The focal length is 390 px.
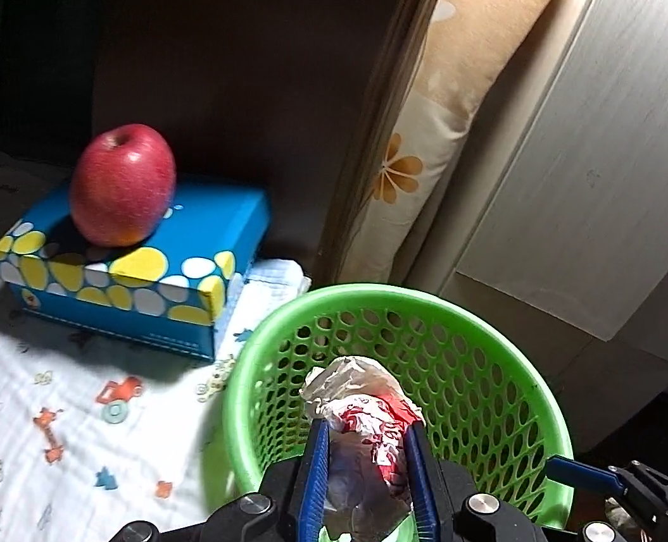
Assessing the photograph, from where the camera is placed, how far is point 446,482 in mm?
80

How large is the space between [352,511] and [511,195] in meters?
0.545

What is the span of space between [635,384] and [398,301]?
0.800 m

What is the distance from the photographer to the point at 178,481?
0.711 feet

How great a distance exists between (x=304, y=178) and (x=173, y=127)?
0.477 feet

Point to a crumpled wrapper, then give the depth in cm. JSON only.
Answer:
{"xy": [365, 410], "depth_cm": 12.0}

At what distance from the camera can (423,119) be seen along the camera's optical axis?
1.935 ft

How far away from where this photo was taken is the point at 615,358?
68.0 cm

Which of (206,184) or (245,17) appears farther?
(206,184)

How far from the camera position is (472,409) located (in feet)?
1.171

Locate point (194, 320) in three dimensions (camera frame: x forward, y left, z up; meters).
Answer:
(0.260, 0.098, -0.032)

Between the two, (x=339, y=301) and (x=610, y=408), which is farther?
(x=610, y=408)

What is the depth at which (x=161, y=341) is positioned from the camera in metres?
0.292

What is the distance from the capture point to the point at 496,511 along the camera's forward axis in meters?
0.064

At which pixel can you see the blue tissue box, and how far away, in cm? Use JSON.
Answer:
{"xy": [136, 277], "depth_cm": 24.4}

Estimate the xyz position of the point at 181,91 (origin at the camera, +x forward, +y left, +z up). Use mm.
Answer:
(330, 148, 178)

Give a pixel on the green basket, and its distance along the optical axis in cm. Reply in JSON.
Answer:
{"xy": [456, 337], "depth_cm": 35.5}

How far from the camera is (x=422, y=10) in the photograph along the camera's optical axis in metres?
0.277

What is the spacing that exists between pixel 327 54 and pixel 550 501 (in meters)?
0.396
